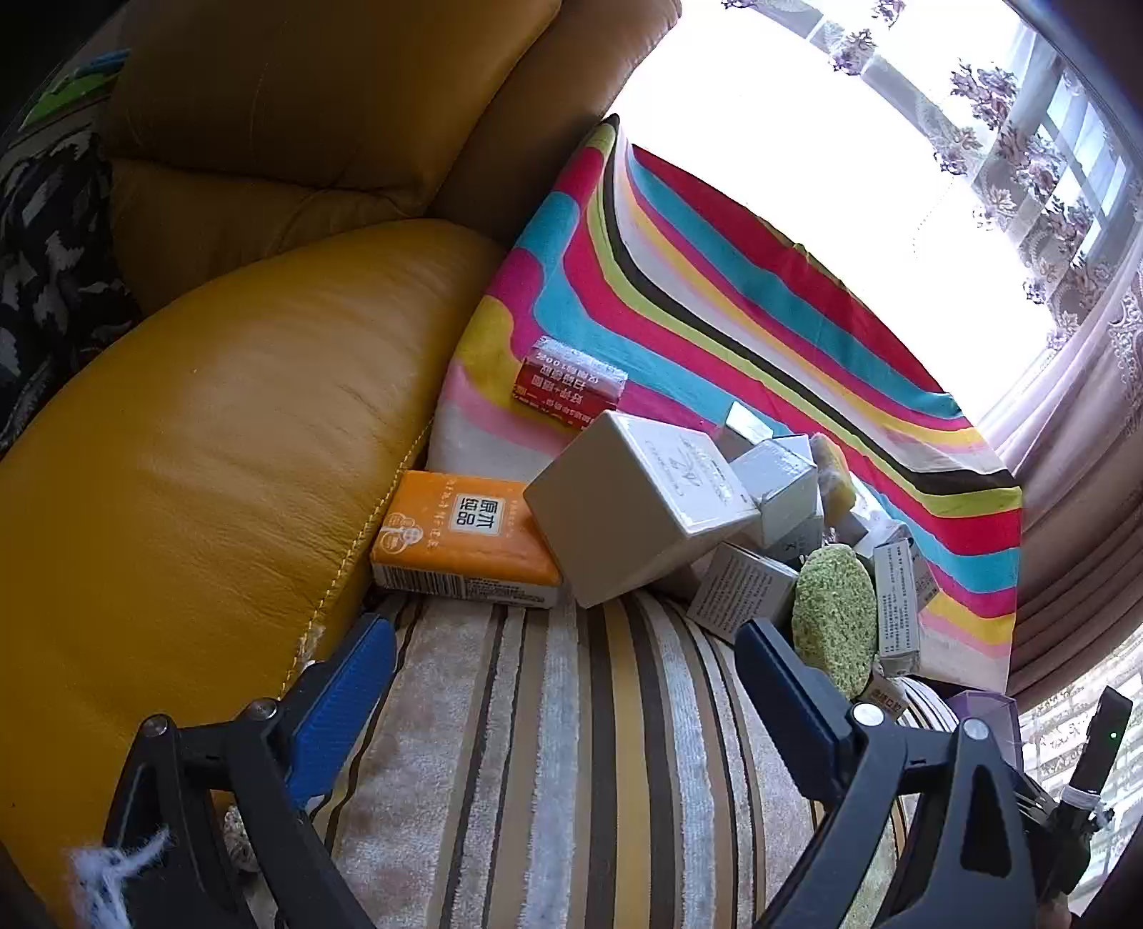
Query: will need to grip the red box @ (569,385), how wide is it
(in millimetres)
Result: 56 mm
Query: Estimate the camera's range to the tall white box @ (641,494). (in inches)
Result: 5.5 in
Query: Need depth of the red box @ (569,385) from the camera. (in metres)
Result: 0.233 m
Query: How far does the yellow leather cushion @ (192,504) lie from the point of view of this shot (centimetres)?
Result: 10.8 cm
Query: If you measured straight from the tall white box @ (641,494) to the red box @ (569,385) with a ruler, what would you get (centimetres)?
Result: 11.2 cm
